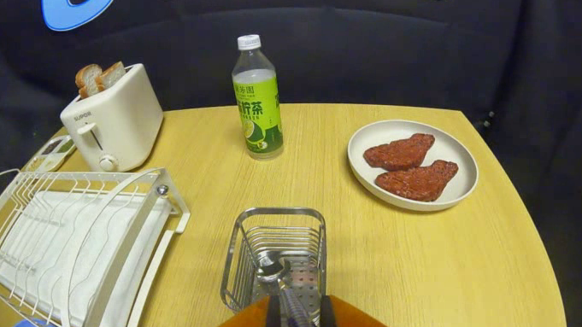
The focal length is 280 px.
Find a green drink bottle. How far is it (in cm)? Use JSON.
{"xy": [258, 103], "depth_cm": 35.5}
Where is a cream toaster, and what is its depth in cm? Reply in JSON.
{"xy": [114, 119], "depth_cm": 35.1}
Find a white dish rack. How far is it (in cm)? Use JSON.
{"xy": [72, 248], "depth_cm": 29.2}
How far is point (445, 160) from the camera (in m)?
0.375
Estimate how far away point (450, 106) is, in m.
0.676
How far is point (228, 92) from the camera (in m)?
0.625
